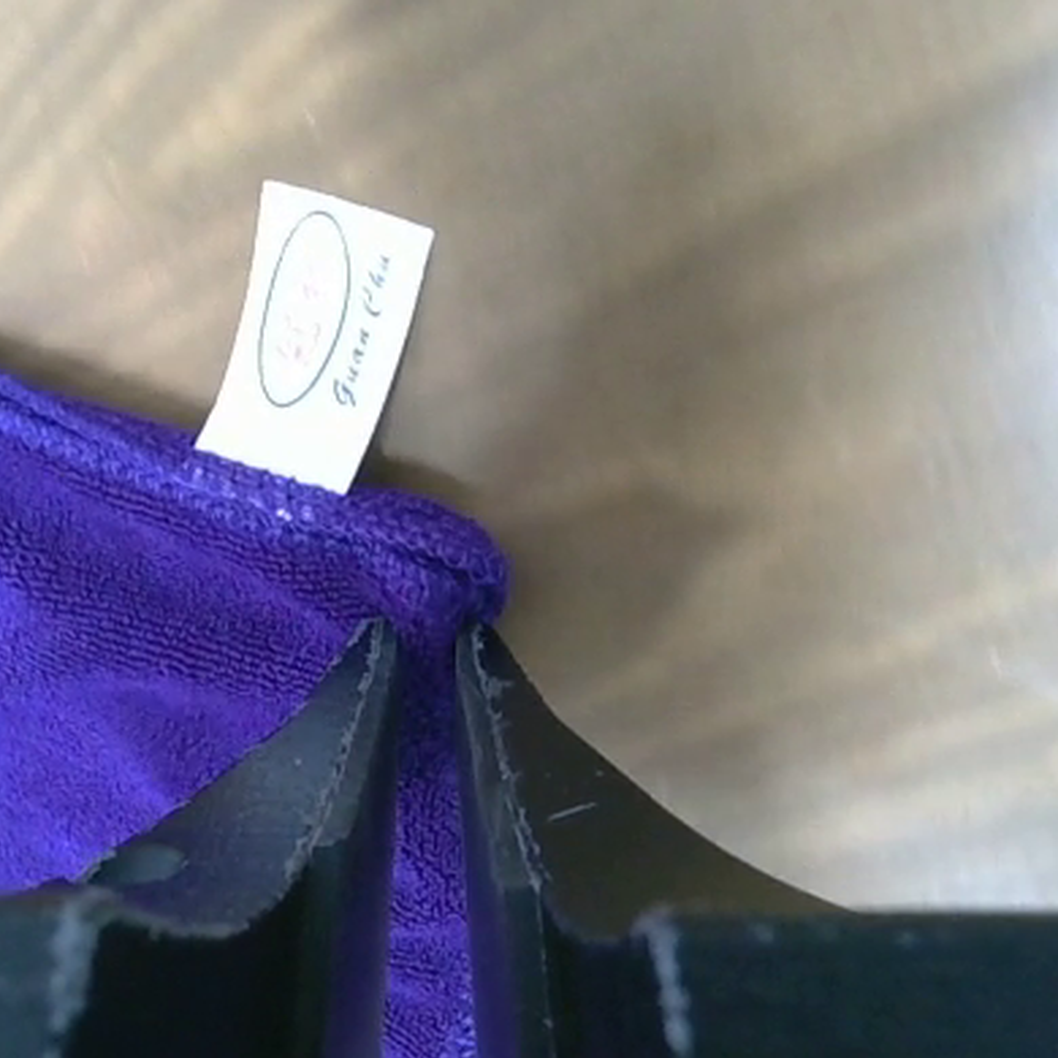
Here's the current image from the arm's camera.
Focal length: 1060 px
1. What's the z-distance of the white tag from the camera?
around 14.2 centimeters
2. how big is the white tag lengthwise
around 4.0 centimeters
